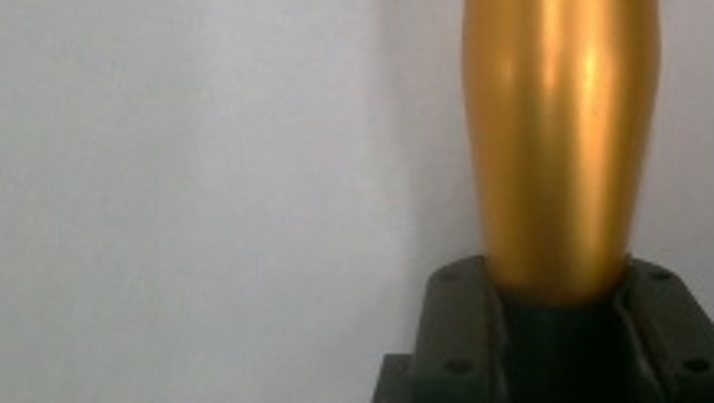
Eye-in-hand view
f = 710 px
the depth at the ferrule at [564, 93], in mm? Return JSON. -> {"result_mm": 79}
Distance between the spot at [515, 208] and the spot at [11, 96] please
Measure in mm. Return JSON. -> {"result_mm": 77}
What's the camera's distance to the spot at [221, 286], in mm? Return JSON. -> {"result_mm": 112}
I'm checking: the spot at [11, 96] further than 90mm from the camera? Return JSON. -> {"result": true}
